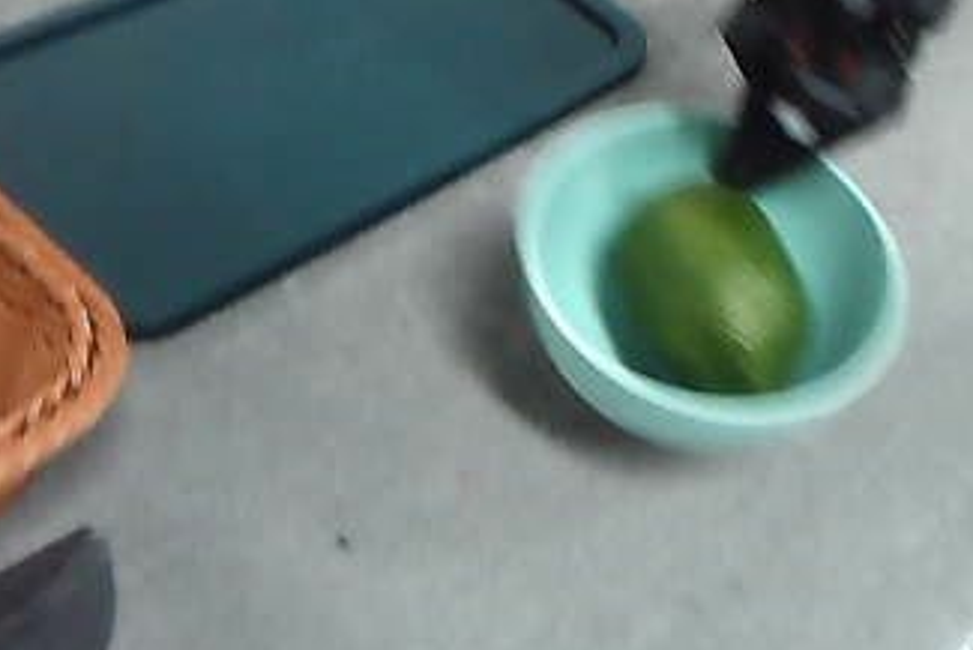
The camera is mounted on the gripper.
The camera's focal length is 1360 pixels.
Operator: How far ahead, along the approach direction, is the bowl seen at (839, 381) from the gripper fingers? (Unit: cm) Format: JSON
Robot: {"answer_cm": 28.0}
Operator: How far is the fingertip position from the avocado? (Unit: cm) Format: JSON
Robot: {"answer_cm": 32.6}
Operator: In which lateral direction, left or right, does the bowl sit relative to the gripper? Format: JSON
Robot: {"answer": "right"}
